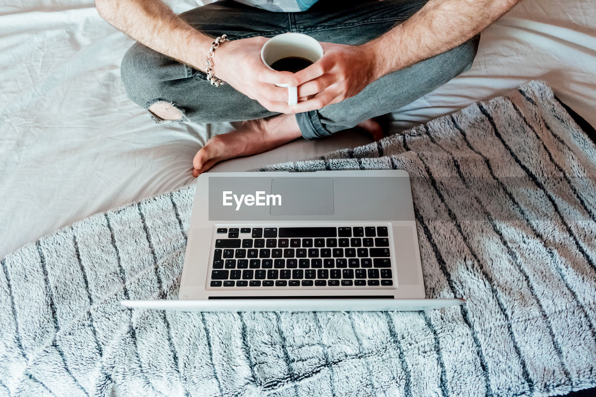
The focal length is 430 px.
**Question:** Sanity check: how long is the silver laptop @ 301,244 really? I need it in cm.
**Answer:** Approx. 43.3 cm.

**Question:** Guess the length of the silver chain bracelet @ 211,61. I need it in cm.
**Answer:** Approx. 7.5 cm.

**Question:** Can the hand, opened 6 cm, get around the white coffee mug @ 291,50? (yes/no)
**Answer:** No.

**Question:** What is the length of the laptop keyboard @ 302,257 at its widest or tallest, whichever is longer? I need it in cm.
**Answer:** Approx. 25.4 cm.

